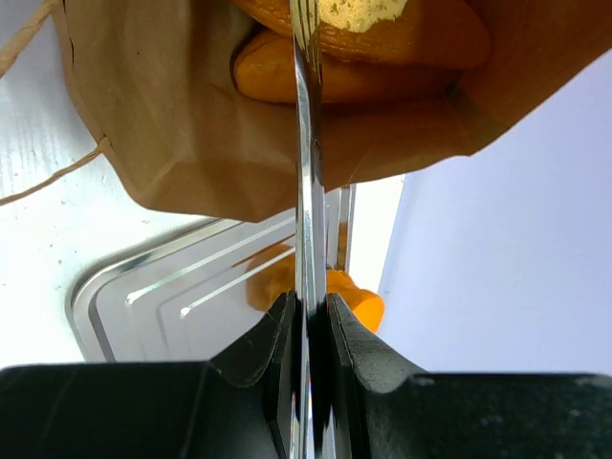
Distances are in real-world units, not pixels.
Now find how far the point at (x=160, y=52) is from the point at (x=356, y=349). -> 260 mm
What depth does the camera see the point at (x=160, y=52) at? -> 259 mm
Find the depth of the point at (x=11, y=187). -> 230 mm
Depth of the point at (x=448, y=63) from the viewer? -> 284 mm
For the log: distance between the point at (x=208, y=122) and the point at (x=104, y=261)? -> 137 mm
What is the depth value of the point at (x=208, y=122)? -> 301 mm
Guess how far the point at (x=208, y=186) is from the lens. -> 280 mm
